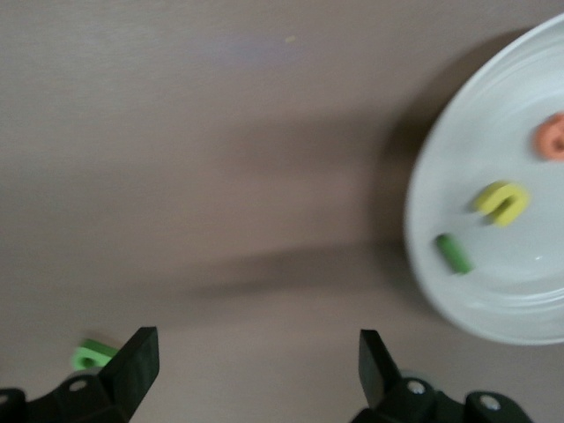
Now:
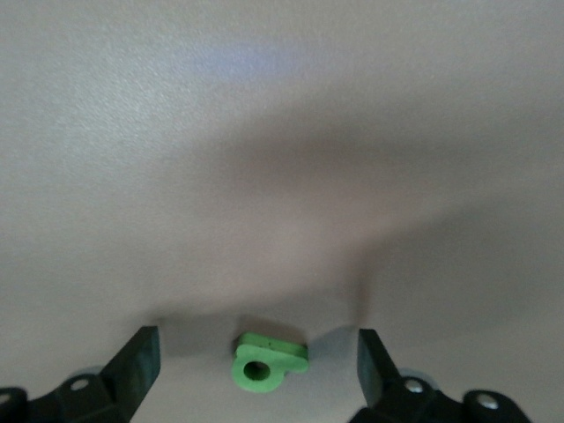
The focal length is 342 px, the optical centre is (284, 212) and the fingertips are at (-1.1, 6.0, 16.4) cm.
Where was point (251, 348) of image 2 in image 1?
[86, 349]
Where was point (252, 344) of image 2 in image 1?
[87, 347]
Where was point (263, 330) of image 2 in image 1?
[98, 339]
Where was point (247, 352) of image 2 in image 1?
[83, 351]
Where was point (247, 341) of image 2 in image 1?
[84, 345]
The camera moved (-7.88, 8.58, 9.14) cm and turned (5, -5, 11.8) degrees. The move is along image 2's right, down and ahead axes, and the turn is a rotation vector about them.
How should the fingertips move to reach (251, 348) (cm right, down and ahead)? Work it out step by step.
Match in image 1: (86, 349)
Lens distortion: small
Corrected for the turn = (86, 349) rotated by (-5, 5, -11.8) degrees = (151, 413)
Shift in x = 151 - 251 = -100 px
Pixels from centre = 151 - 284 = -133 px
Depth = (focal length * move right - pixels from centre * move ahead) / shift = (342 * (-7.88) - (-133) * 9.14) / (-100) = (-2694.96 - (-1215.62)) / (-100) = -1479.34 / (-100) = 14.8 cm
Right of the camera = (x - centre x) * depth / focal length = (251 - 284) * 14.8 / 342 = -1.4 cm
Down from the camera = (y - centre y) * depth / focal length = (348 - 212) * 14.8 / 342 = 5.9 cm
From the fingertips = (right, down, depth) - fingertips = (-1.4, 5.9, 14.8) - (-1.1, 6.0, 16.4) = (-0.3, -0.1, -1.6) cm
Between the fingers? yes
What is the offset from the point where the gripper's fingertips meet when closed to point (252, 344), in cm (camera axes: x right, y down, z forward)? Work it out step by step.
Match in image 1: (87, 347)
Lens distortion: small
Corrected for the turn = (87, 347) rotated by (-5, 5, -11.8) degrees = (151, 411)
Shift in x = 151 - 252 = -101 px
Pixels from centre = 151 - 284 = -133 px
Depth = (focal length * move right - pixels from centre * move ahead) / shift = (342 * (-7.88) - (-133) * 9.14) / (-101) = (-2694.96 - (-1215.62)) / (-101) = -1479.34 / (-101) = 14.6 cm
Right of the camera = (x - centre x) * depth / focal length = (252 - 284) * 14.6 / 342 = -1.4 cm
Down from the camera = (y - centre y) * depth / focal length = (344 - 212) * 14.6 / 342 = 5.6 cm
From the fingertips = (right, down, depth) - fingertips = (-1.4, 5.6, 14.6) - (-1.1, 6.0, 16.4) = (-0.3, -0.4, -1.8) cm
Between the fingers? yes
